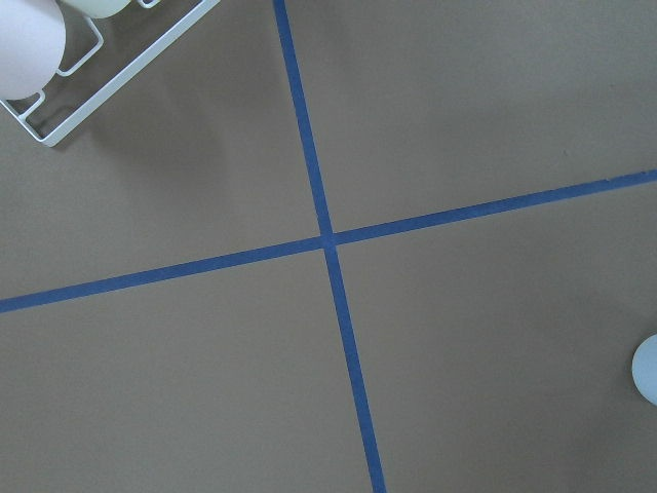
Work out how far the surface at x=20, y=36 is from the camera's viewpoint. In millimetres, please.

279 mm or so.

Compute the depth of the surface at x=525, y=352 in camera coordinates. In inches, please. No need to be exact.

I'd say 15 in.

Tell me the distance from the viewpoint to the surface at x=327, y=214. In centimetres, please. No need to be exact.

Somewhere near 39 cm.

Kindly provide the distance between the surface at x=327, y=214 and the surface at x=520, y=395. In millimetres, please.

Around 209 mm, point to point.

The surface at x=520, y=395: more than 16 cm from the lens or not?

Yes.

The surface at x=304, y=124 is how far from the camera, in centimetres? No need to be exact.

39 cm from the camera.

